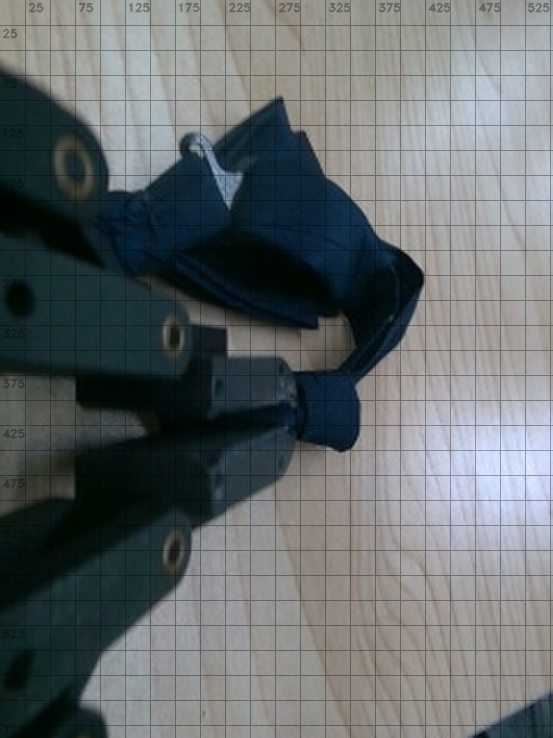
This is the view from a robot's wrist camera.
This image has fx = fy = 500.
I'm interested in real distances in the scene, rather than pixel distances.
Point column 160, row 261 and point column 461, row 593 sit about 126 millimeters from each other.
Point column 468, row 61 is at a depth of 190 millimeters.
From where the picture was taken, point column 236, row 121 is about 130 millimeters away.
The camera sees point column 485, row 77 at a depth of 194 millimeters.
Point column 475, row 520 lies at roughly 153 millimeters from the camera.
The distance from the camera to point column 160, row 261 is 90 millimeters.
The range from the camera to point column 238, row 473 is 78 millimeters.
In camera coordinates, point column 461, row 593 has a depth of 145 millimeters.
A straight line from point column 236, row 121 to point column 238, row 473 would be 96 millimeters long.
